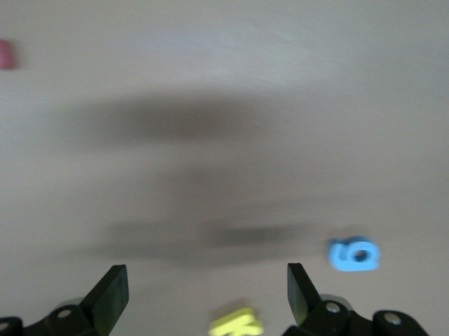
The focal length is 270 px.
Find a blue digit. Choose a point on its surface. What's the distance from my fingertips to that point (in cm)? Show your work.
Where the fingertips would meet: pixel (208, 267), depth ≈ 16.4 cm
Blue digit: pixel (354, 254), depth ≈ 20.5 cm
Ahead = object depth - fingertip depth = 20.5 - 16.4 = 4.1 cm
Right of the fingertips ≈ 10.8 cm
Down from the fingertips ≈ 0.5 cm
Distance = sqrt(ahead^2 + right^2 + down^2) = sqrt(4.1^2 + 10.8^2 + 0.5^2) = 11.6 cm
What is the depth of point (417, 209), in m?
0.199
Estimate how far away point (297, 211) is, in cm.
19.8
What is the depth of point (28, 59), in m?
0.165
